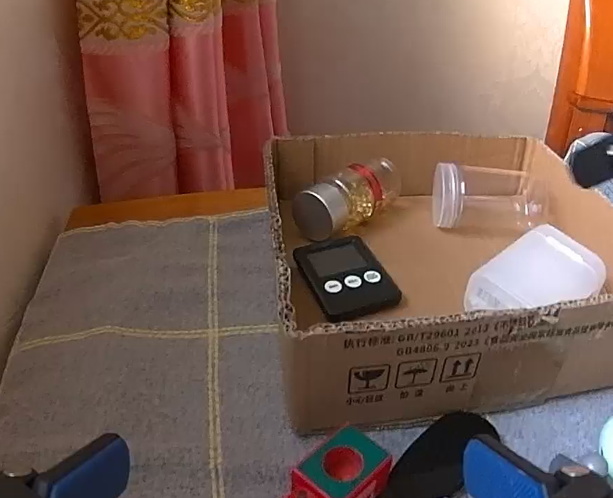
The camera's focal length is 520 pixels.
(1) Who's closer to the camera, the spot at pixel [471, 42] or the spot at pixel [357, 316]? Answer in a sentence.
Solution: Comparing the spot at pixel [471, 42] with the spot at pixel [357, 316], the nearer to the camera is the spot at pixel [357, 316].
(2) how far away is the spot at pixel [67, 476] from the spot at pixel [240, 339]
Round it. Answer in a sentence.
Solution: The real-world distance between the spot at pixel [240, 339] and the spot at pixel [67, 476] is approximately 9 in.
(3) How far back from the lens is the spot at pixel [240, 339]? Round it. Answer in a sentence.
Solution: The distance between the camera and the spot at pixel [240, 339] comes out to 13 in.
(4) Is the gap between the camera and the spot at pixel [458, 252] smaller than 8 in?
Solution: No
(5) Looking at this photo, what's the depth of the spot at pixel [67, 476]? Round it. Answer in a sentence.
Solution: The spot at pixel [67, 476] lies at roughly 4 in from the camera.
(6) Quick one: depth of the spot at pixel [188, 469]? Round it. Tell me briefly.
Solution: The spot at pixel [188, 469] sits 10 in from the camera.
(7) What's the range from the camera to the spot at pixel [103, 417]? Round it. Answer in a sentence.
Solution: From the look of it, the spot at pixel [103, 417] is 11 in from the camera.
